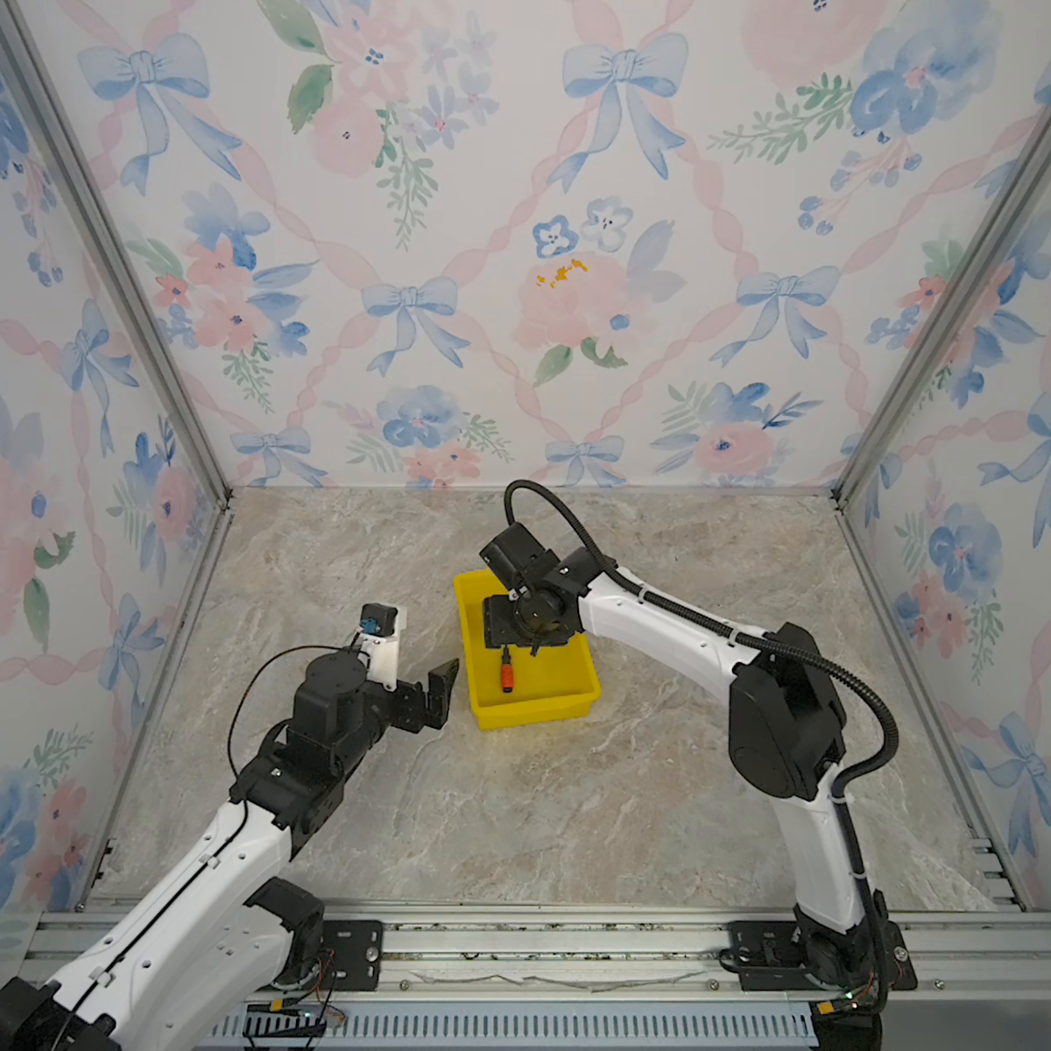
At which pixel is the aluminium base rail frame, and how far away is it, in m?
(640, 940), 0.776 m
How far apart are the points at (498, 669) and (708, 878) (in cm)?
38.8
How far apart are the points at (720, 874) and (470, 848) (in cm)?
31.3
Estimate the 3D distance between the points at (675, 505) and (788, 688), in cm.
66.2
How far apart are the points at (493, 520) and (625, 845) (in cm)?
58.5
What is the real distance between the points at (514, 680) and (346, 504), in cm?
47.6
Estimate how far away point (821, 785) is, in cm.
57.0
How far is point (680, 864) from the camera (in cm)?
82.3
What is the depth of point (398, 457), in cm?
120.5
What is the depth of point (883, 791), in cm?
87.8
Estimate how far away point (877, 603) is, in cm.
109.2
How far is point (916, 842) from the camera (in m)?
0.839
